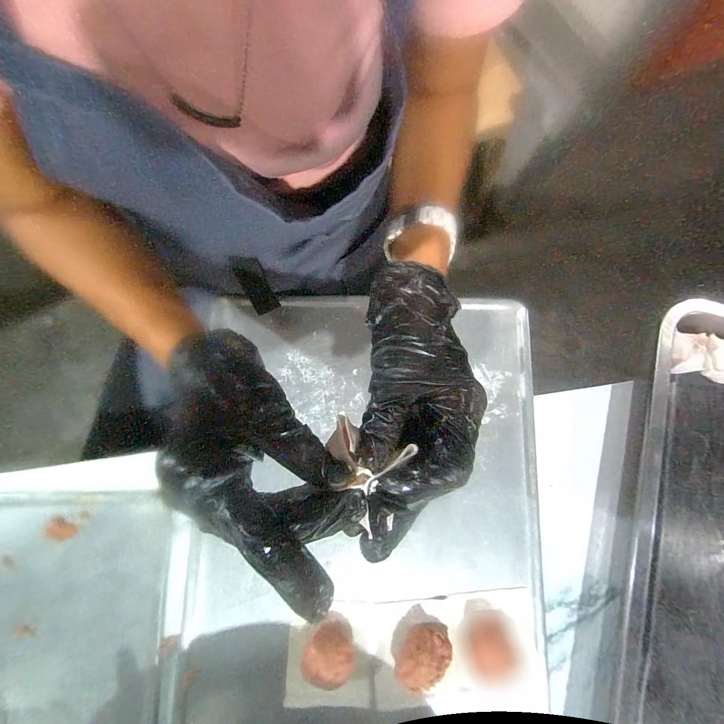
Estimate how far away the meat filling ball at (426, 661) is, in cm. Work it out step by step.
Endpoints: (423, 622), (423, 692)
Physical size: about 6.1 cm
Size in the image = 692 - 622 = 70 px
Focal length: about 350 px
Distance = focal length * physical size / size in the image = 350 * 6.1 / 70 = 30.5 cm
